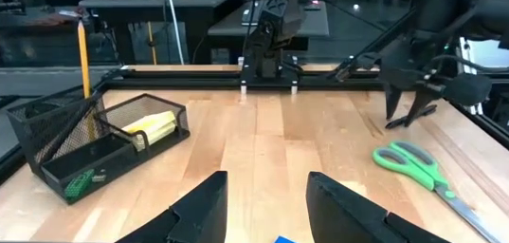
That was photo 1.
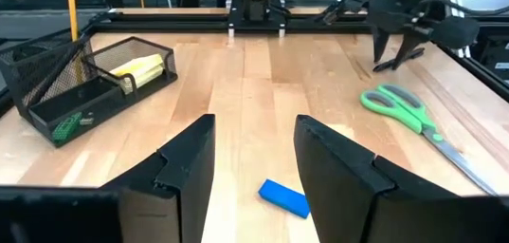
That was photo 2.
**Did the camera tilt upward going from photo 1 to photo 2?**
no

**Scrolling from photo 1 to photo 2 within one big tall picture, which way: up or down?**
down

